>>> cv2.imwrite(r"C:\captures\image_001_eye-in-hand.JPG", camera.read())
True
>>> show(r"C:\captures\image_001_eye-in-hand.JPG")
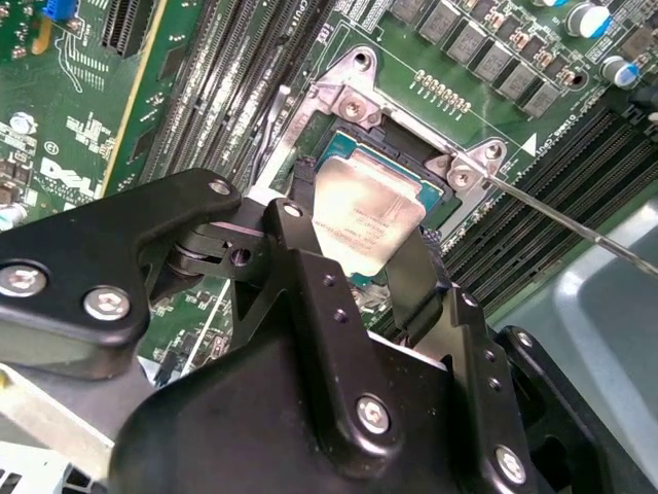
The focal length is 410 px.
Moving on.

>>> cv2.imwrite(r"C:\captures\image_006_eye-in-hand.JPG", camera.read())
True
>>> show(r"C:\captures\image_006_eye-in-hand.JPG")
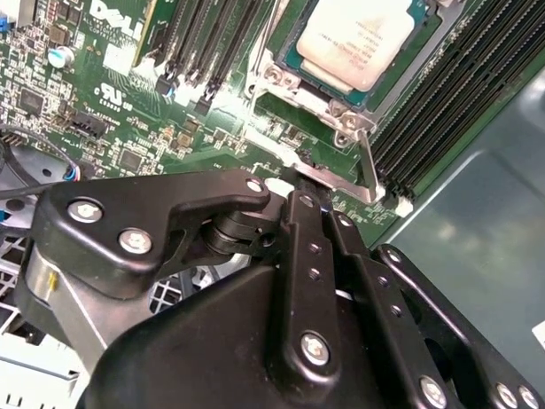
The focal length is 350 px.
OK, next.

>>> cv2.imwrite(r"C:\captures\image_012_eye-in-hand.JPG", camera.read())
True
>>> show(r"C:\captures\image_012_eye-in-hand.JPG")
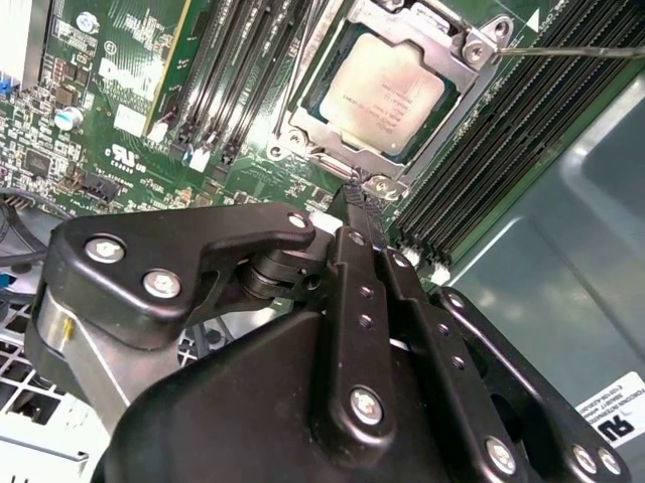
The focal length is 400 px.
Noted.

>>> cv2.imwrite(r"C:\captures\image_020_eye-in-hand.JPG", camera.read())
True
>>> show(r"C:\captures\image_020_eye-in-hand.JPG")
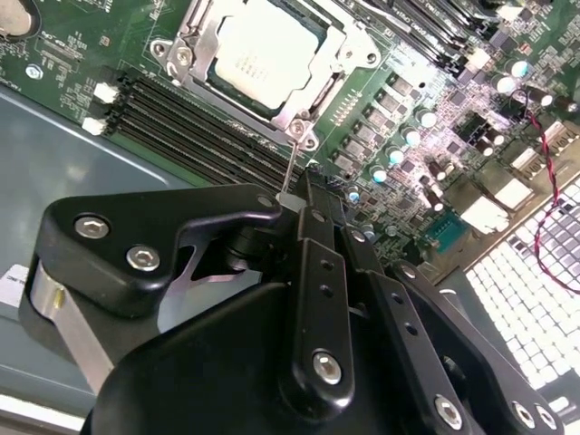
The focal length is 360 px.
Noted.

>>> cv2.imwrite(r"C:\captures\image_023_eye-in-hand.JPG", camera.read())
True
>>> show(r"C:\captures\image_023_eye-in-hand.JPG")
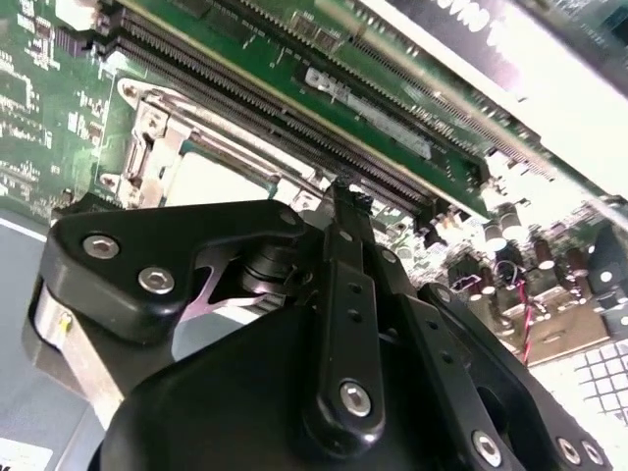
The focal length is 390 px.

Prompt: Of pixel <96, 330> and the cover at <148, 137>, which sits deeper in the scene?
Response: The cover at <148, 137> is the farther one.

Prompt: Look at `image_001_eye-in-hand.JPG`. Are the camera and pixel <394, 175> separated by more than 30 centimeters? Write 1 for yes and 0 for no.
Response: 0

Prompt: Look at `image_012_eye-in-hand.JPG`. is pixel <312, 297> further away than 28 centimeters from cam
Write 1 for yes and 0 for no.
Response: 0

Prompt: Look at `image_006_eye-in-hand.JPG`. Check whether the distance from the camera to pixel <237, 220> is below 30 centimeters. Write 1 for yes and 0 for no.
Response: 1

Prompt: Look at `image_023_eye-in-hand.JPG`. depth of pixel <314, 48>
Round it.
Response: Estimated at 13 centimeters.

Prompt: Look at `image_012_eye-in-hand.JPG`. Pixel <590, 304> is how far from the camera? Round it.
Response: About 15 centimeters from the camera.

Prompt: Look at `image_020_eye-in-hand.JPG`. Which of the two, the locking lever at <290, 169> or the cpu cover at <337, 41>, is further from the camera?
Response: The locking lever is further away.

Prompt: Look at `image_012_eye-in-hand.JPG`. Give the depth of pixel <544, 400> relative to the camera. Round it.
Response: Approximately 9 centimeters.

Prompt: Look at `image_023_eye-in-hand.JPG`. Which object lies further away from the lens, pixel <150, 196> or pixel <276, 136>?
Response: Pixel <150, 196> is the more distant one.

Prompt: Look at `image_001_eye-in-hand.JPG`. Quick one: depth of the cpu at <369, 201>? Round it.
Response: Roughly 15 centimeters from the viewpoint.

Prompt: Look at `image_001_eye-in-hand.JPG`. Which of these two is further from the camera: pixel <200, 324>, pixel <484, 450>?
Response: Farther: pixel <200, 324>

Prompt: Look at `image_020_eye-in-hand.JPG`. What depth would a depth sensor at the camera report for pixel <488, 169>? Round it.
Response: 21 centimeters.

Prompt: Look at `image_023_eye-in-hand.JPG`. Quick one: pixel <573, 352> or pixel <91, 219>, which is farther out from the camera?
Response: Pixel <573, 352> is deeper.

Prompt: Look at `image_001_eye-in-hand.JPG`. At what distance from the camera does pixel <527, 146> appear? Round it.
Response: The depth is 14 centimeters.

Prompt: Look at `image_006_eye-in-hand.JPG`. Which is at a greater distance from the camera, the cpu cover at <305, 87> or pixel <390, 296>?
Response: Looks like the cpu cover at <305, 87>.

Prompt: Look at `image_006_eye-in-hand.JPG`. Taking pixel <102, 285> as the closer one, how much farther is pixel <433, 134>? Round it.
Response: My estimate is 12 centimeters.

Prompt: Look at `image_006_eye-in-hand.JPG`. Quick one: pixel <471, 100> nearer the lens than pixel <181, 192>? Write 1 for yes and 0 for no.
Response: 0

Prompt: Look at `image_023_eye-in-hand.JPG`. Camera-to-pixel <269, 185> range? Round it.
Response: Maybe 17 centimeters.

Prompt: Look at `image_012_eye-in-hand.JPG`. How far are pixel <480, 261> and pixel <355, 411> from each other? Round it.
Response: Roughly 17 centimeters.

